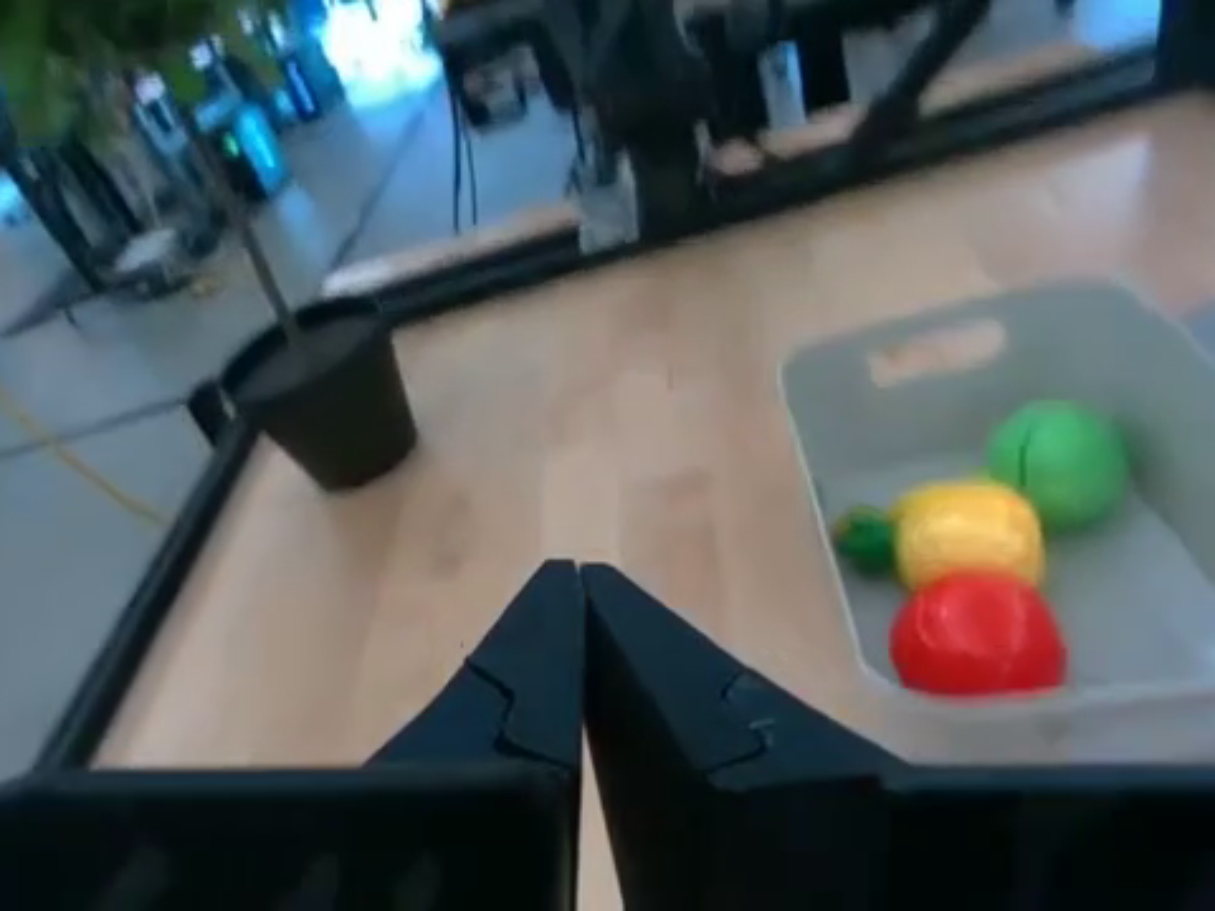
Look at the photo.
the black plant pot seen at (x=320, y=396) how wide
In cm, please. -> 9.2 centimeters
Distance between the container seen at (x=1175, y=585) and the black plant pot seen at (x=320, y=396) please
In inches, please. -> 16.5 inches
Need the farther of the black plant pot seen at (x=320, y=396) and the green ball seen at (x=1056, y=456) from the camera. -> the black plant pot
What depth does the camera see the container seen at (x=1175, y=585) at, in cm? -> 29.9 centimeters
